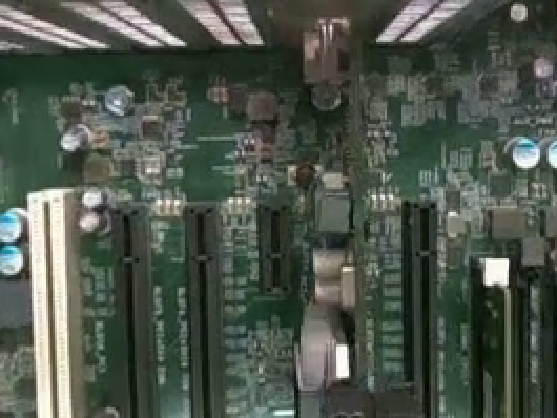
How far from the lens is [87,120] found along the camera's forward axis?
23.6 cm

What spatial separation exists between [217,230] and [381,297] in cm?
5.1

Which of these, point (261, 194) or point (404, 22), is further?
point (261, 194)

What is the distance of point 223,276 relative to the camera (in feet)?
0.784

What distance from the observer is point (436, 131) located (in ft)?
0.767

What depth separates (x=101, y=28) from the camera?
17.8 centimetres

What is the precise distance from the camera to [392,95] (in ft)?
0.766

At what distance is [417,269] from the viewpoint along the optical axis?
23.0cm

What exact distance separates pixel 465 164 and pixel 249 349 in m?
0.082

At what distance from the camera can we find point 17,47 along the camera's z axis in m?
0.216

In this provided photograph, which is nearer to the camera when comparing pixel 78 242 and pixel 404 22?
pixel 404 22

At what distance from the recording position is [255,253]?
9.39 inches

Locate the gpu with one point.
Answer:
(326, 328)

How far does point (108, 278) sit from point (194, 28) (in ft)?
0.290

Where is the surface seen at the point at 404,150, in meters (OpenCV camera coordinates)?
(0.036, -0.017, 0.235)

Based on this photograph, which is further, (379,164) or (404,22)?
(379,164)

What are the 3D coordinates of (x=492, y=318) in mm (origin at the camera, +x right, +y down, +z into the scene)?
(59, 30, 226)
